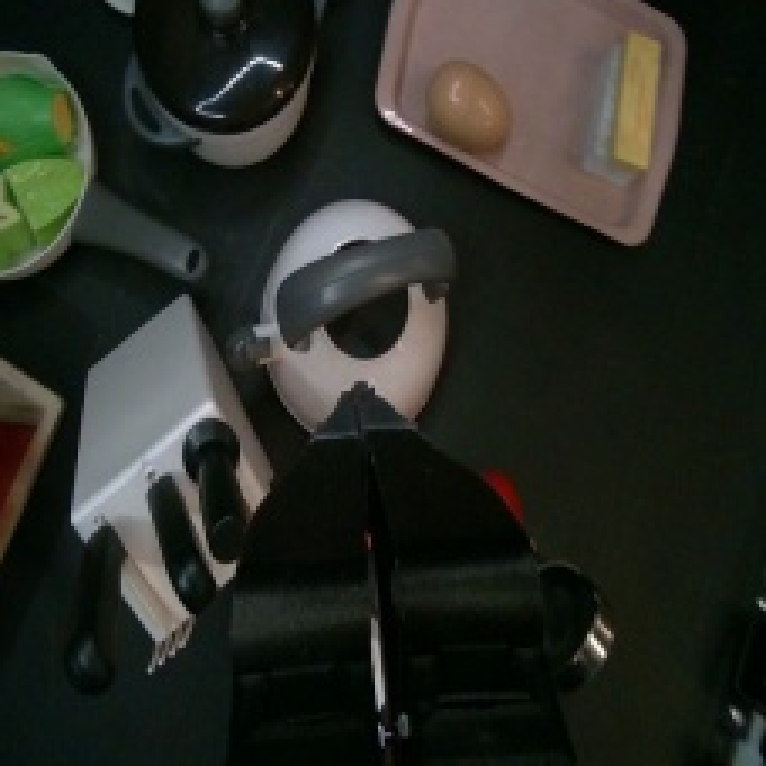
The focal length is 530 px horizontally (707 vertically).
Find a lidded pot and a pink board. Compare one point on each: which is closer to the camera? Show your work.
Lidded pot: pixel (231, 38), depth ≈ 33.4 cm
Pink board: pixel (534, 38), depth ≈ 41.1 cm
Comparison: 33.4 < 41.1
Answer: lidded pot
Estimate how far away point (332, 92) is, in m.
0.393
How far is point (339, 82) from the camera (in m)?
0.394
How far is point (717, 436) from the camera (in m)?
0.382
